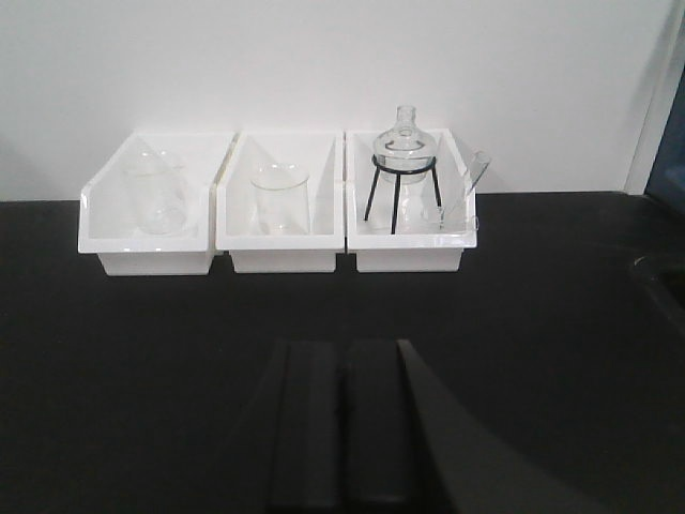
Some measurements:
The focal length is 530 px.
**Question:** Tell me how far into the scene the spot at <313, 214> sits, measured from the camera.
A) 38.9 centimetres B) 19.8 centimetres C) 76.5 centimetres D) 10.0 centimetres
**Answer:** C) 76.5 centimetres

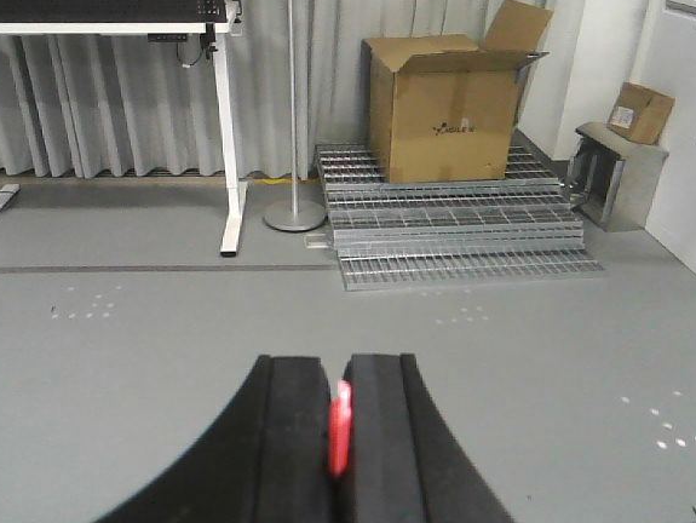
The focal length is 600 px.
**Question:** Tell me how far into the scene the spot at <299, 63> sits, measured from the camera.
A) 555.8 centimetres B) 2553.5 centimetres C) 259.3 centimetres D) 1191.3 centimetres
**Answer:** C) 259.3 centimetres

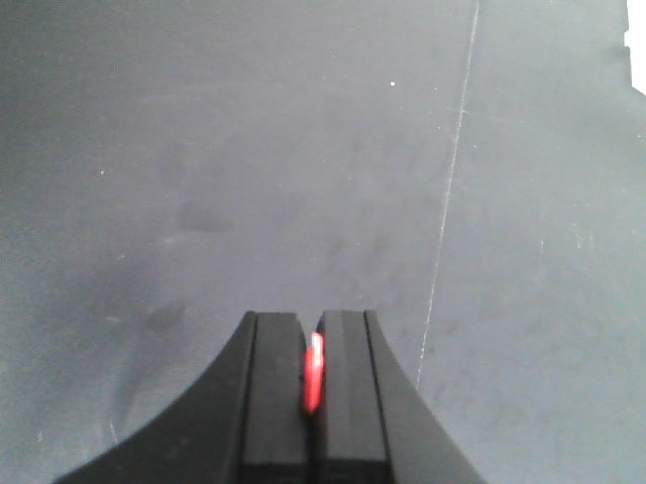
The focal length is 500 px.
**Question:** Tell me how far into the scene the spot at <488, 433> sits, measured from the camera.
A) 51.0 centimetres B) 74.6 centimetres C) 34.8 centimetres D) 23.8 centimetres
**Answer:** D) 23.8 centimetres

